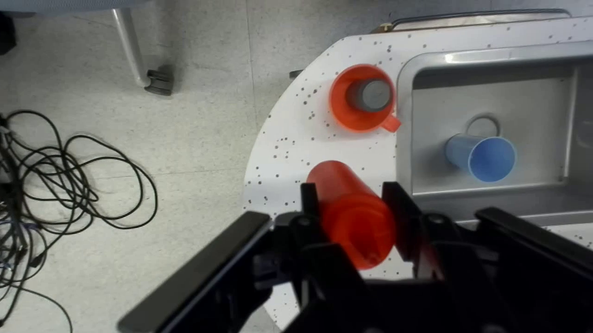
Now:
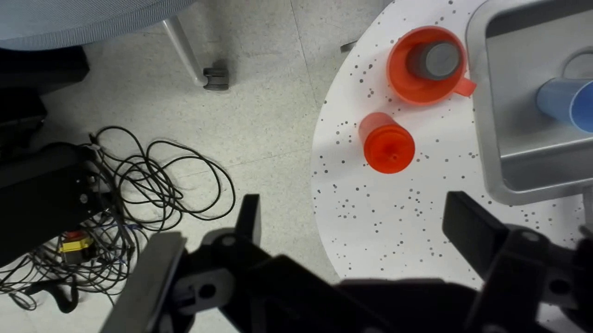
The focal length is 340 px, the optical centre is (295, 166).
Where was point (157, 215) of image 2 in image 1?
[62, 216]
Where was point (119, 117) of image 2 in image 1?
[40, 102]
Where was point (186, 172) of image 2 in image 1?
[106, 174]
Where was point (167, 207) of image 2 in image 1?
[77, 209]
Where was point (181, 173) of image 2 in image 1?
[101, 174]
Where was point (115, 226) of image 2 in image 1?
[7, 223]
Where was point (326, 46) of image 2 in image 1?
[274, 73]
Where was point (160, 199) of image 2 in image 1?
[70, 199]
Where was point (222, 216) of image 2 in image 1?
[138, 226]
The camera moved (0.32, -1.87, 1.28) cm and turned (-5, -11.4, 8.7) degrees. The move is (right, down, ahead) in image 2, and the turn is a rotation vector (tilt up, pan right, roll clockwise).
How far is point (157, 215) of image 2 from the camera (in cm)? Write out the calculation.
Match in image 1: (62, 216)
Lens distortion: small
Without the rotation = (62, 216) rotated by (5, 11.4, -8.7) degrees = (159, 208)
Shift in y = 208 − 215 = -7 px, too small to triangulate
Depth ≈ 102.7 cm
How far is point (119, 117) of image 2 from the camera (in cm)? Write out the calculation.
Match in image 1: (40, 102)
Lens distortion: small
Without the rotation = (40, 102) rotated by (5, 11.4, -8.7) degrees = (122, 111)
Shift in y = 111 − 117 = -6 px, too small to triangulate
Depth ≈ 95.4 cm
